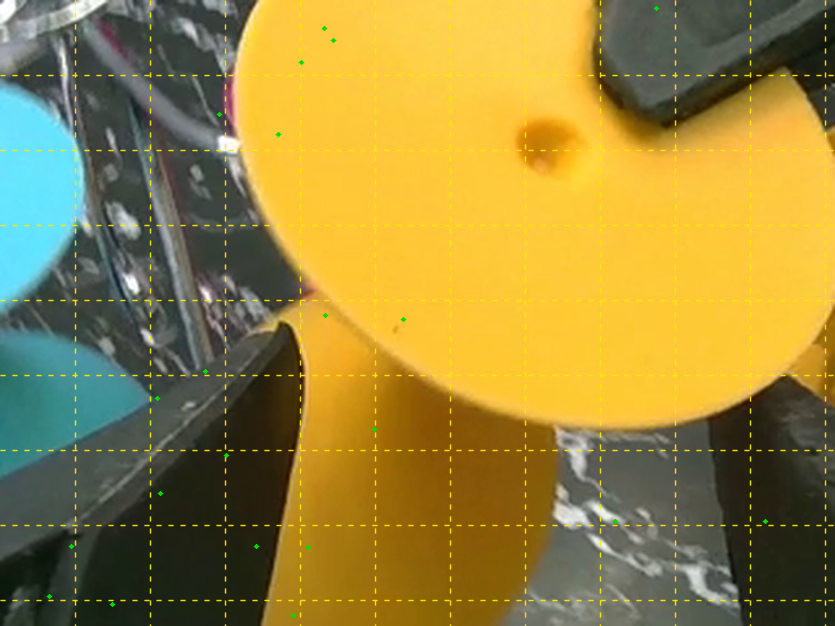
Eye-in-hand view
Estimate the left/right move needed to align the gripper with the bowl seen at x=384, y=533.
left 1.9 cm
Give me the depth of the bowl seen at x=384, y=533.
about 16.7 cm
